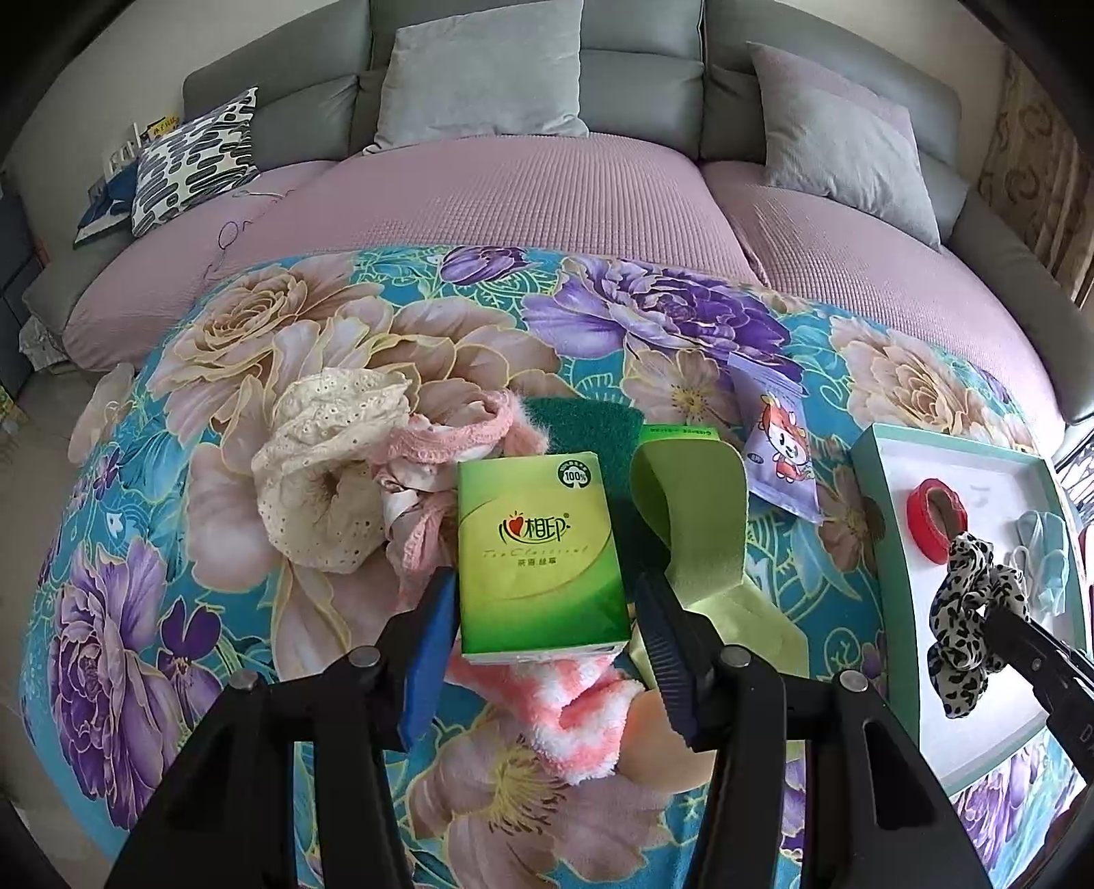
width across the green tissue pack @ (541, 585) = 4.5 centimetres
